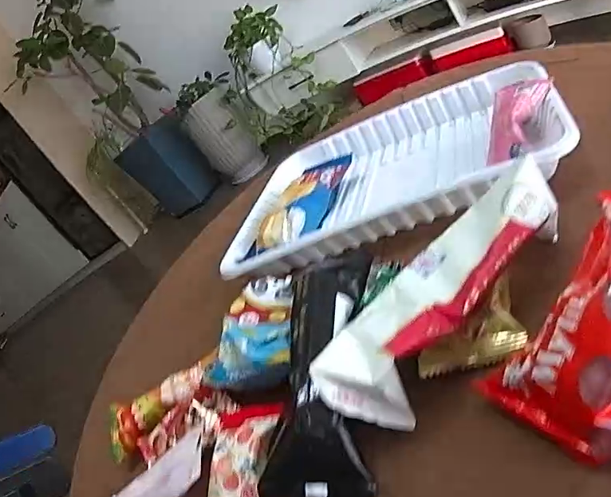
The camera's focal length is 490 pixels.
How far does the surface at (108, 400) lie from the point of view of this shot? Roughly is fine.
Roughly 0.4 m

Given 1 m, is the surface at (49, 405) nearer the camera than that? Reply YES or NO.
NO

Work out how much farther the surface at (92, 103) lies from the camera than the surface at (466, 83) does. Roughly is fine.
Roughly 2.2 m

